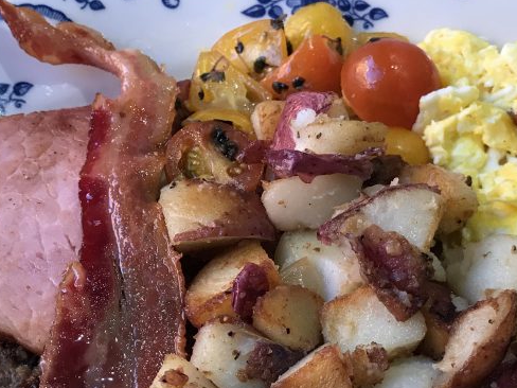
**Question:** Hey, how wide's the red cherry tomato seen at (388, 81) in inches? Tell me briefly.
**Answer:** Best guess: 1.1in.

